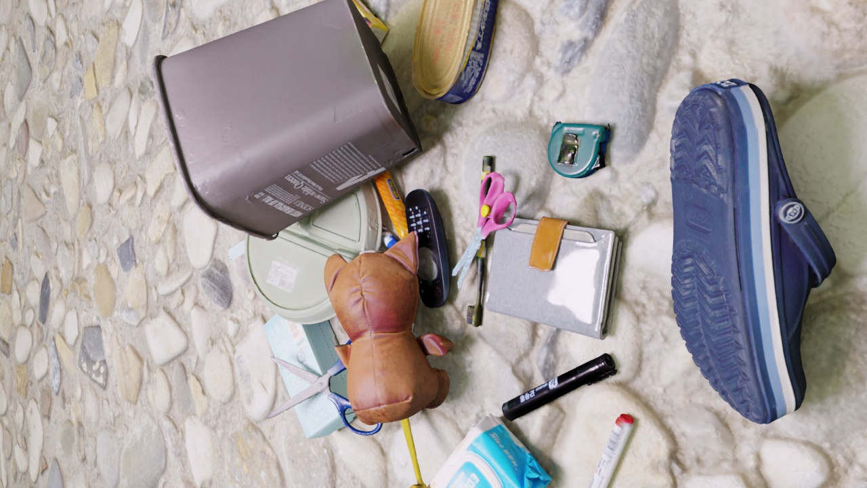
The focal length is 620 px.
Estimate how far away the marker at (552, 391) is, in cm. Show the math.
Opposite edges: (502, 412), (614, 361)
Physical span across the line of sight ~ 12.1 cm
Span in pixels = sqrt((614 - 502)**2 + (412 - 361)**2) = 123 px
Depth = focal length * physical span / span in pixels = 620 * 12.1 / 123 = 61.0 cm
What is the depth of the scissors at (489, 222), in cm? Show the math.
Opposite edges: (496, 172), (458, 289)
Physical span across the line of sight ~ 12.7 cm
Span in pixels = sqrt((496 - 458)**2 + (289 - 172)**2) = 123 px
Depth = focal length * physical span / span in pixels = 620 * 12.7 / 123 = 64.0 cm
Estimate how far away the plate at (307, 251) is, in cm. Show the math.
Opposite edges: (248, 273), (382, 213)
Physical span across the line of sight ~ 18.9 cm
Span in pixels = sqrt((382 - 248)**2 + (273 - 213)**2) = 147 px
Depth = focal length * physical span / span in pixels = 620 * 18.9 / 147 = 79.7 cm
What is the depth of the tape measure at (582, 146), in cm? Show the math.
Opposite edges: (547, 149), (606, 149)
Physical span across the line of sight ~ 5.6 cm
Span in pixels = 606 - 547 = 59 px
Depth = focal length * physical span / span in pixels = 620 * 5.6 / 59 = 58.8 cm
